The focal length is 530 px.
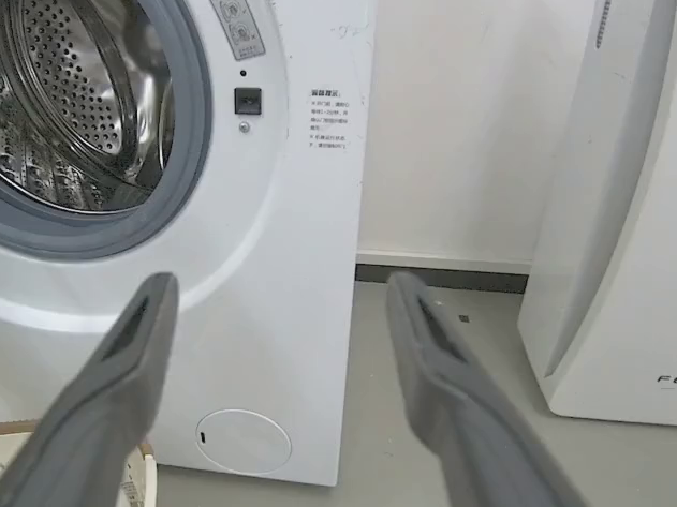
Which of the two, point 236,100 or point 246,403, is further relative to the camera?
point 246,403

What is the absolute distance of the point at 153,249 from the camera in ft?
1.646

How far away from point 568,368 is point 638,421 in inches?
5.82

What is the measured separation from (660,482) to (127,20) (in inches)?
37.77

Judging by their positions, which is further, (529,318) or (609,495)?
(529,318)

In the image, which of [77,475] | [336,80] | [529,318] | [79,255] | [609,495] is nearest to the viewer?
[77,475]

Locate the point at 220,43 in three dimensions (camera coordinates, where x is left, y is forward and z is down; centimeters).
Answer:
(9.3, 40.8, -16.6)

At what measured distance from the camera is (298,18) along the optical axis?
0.380 meters

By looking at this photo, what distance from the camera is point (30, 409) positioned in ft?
1.953

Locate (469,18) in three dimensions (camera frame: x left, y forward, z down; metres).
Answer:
(-0.200, 0.843, -0.363)

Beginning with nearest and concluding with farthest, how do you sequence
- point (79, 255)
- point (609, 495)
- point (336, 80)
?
point (336, 80) < point (79, 255) < point (609, 495)

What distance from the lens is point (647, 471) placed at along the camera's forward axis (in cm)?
72.3

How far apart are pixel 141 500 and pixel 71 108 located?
60.6cm

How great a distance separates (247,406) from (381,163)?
21.18 inches

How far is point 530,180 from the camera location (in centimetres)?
96.1

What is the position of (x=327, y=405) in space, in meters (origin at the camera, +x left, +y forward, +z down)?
(0.012, 0.566, 0.163)

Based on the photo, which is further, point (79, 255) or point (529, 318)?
point (529, 318)

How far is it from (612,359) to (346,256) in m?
0.441

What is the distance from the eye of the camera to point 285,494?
65.2 centimetres

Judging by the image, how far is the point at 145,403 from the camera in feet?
0.271

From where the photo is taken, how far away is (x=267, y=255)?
18.81 inches

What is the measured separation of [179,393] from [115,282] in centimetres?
14.5

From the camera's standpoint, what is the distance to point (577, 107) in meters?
0.726
